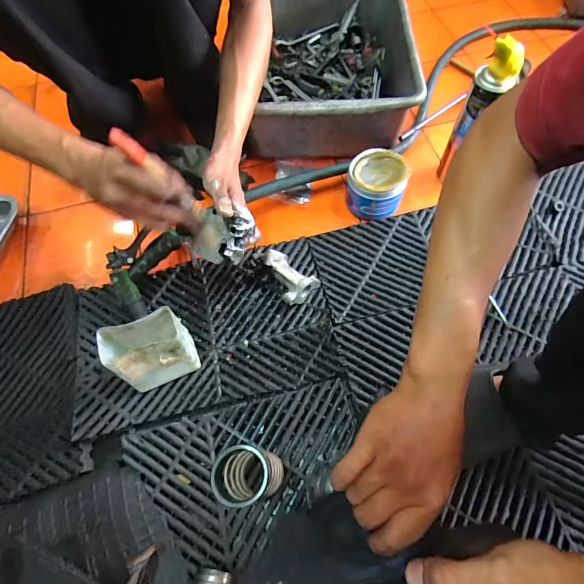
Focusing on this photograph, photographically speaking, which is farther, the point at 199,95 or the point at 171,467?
the point at 199,95

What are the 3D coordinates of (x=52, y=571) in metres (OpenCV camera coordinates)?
(-0.292, 0.345, 0.459)

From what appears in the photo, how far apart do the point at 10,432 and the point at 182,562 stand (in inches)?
12.35

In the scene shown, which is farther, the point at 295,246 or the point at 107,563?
the point at 295,246

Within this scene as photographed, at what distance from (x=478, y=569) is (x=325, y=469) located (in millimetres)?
286

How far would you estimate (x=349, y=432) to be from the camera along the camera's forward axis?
505 mm

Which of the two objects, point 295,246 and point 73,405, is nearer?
point 73,405

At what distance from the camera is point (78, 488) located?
19.72 inches

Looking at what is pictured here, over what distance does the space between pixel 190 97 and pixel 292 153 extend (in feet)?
0.660

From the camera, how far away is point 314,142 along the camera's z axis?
0.693m

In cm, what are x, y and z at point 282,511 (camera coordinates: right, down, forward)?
(-1.0, 29.4, 47.9)

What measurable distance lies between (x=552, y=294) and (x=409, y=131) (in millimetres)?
403

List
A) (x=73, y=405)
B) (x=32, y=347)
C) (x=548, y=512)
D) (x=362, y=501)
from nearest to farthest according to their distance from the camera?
(x=362, y=501) → (x=548, y=512) → (x=73, y=405) → (x=32, y=347)

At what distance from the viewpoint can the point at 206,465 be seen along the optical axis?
1.658 ft

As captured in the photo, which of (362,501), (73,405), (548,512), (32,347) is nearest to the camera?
(362,501)

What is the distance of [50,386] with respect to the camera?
0.571 m

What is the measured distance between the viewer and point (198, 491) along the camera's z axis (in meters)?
0.491

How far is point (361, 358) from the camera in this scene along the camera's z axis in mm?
551

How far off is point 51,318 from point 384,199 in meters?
0.587

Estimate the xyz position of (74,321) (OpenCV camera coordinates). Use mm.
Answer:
(-350, 49, 618)

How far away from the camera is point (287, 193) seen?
687mm

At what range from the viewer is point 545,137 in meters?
0.261

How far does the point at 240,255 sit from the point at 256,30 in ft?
1.137
